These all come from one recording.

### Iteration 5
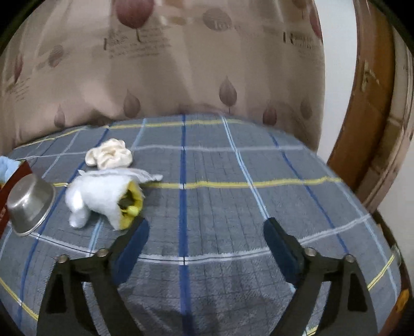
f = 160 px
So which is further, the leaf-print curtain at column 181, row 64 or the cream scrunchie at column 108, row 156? the leaf-print curtain

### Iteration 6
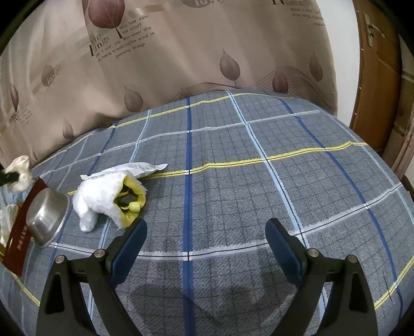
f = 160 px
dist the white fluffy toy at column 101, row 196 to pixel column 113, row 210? about 1.9 cm
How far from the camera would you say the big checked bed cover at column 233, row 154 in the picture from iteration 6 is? about 21.4 cm
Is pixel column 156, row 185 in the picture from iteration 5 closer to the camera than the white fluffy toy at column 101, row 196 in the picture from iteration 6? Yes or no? no

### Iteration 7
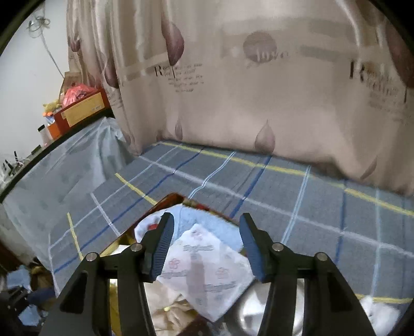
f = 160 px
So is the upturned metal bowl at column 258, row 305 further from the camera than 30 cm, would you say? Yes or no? no
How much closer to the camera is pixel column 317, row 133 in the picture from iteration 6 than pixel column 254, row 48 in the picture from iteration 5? 10.3 cm
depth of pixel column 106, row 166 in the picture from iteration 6 about 25.4 cm
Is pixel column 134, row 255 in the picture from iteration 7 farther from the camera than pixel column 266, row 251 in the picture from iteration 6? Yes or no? no
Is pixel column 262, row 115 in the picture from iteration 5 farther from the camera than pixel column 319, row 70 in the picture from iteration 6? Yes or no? yes
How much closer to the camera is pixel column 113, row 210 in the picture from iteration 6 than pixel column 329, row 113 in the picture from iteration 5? 35.0 cm
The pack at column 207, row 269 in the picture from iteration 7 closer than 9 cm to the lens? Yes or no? no
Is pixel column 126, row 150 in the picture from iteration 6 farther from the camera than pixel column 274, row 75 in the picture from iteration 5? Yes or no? no
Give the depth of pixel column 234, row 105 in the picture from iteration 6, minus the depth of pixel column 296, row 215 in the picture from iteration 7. 7.0 cm
